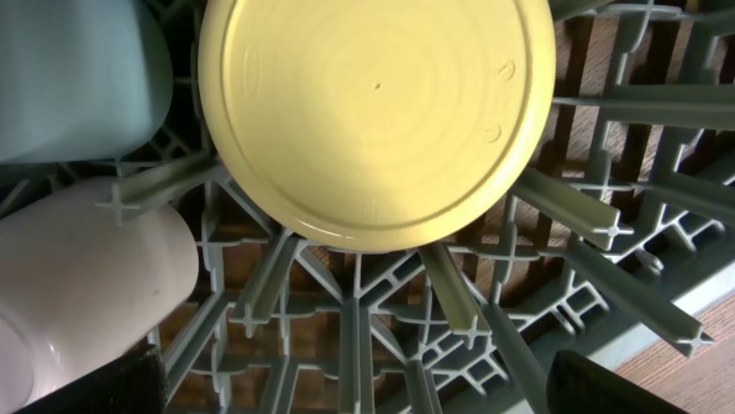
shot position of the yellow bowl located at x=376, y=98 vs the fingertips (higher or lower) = higher
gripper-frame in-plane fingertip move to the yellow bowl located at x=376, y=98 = 0.006 m to the right, then 0.056 m up
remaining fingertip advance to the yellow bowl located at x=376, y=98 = 0.041 m
